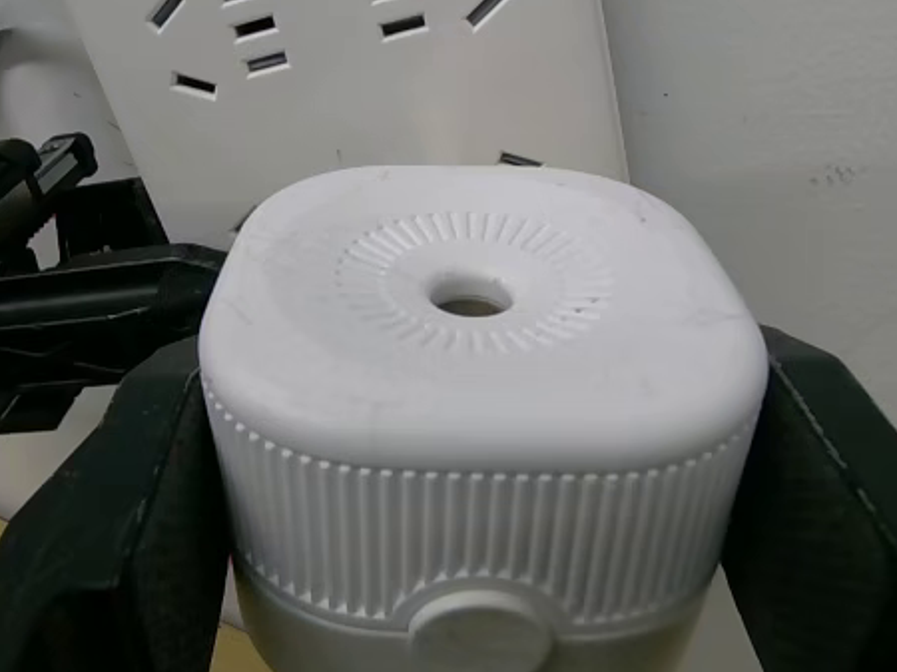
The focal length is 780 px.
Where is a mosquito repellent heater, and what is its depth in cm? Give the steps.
Position in the image: (483, 379)
Opposite edges: (218, 447), (746, 447)
Size in pixels = 746 − 218 = 528 px
Physical size ≈ 4.9 cm
Distance = focal length × physical size / size in pixels = 780 × 4.9 / 528 = 7.2 cm
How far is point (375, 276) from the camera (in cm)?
8.6
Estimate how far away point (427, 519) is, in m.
0.065
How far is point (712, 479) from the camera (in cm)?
6.9
